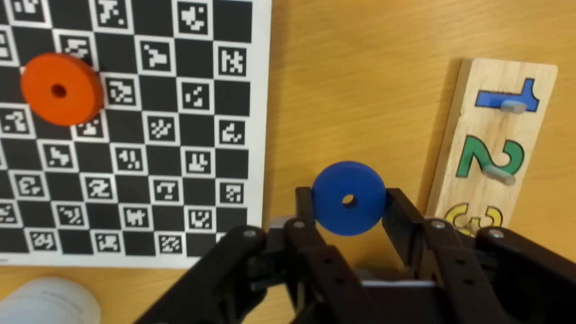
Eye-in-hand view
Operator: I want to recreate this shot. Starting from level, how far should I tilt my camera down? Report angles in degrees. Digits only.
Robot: 72
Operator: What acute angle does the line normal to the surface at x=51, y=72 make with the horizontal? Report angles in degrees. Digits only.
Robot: 89
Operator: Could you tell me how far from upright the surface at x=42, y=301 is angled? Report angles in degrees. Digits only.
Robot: 2
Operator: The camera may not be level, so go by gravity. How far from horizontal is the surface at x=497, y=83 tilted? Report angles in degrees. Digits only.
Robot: 2
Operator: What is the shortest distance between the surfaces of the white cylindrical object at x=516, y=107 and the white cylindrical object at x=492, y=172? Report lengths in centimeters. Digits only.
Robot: 3.4
